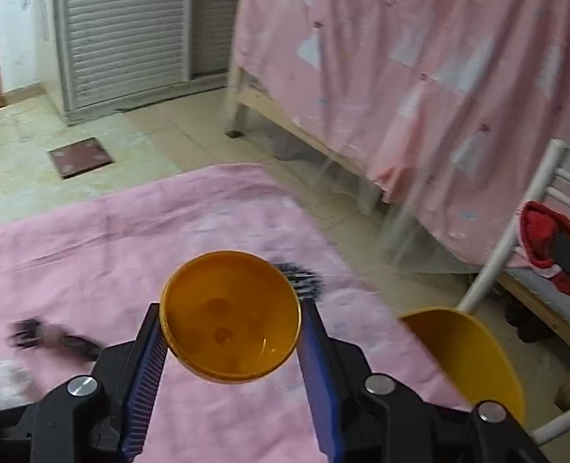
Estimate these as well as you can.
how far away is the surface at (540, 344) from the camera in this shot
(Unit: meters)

Approximately 1.26 metres.

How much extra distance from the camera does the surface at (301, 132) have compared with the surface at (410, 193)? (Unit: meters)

Approximately 0.32 metres.

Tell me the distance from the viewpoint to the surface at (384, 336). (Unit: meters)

Approximately 0.29 metres.

